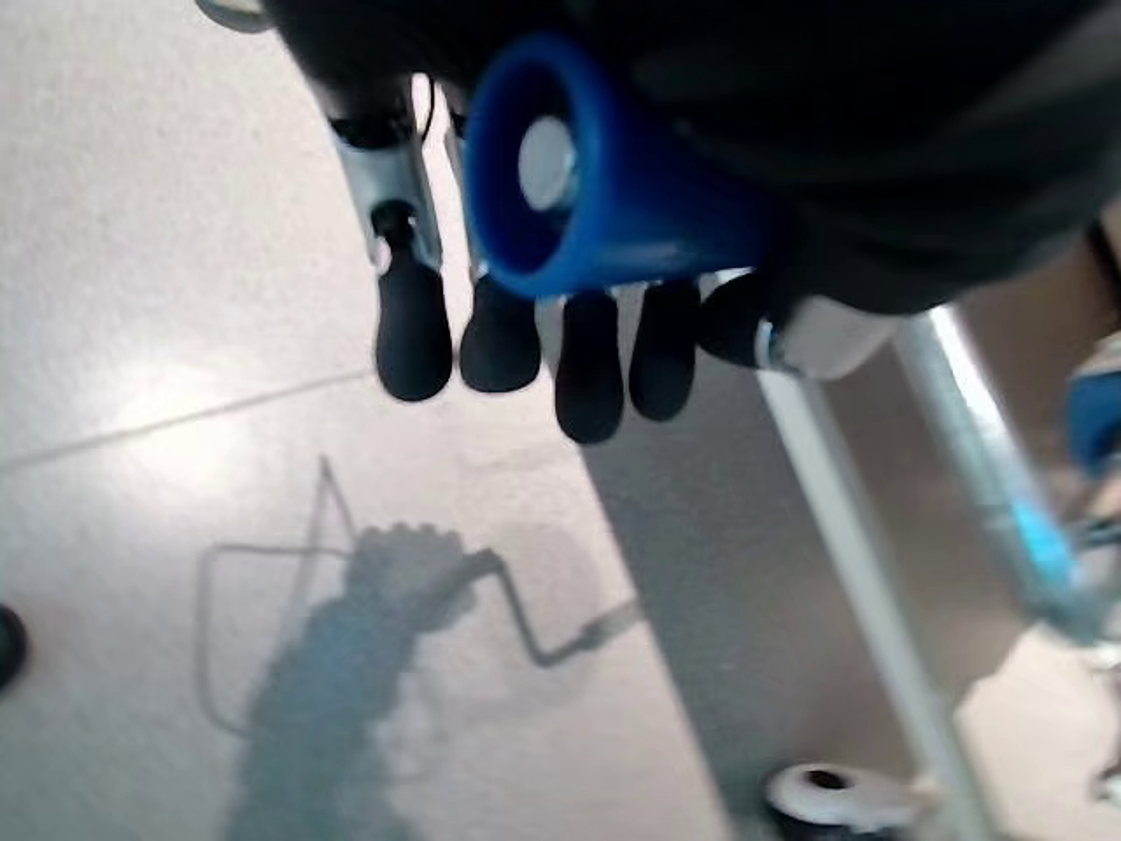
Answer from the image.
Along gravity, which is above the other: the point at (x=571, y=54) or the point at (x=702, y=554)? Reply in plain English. It's the point at (x=571, y=54).
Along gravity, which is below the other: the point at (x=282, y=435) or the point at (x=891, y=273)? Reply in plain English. It's the point at (x=282, y=435).
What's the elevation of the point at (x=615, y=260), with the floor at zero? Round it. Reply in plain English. It's 40 centimeters up.
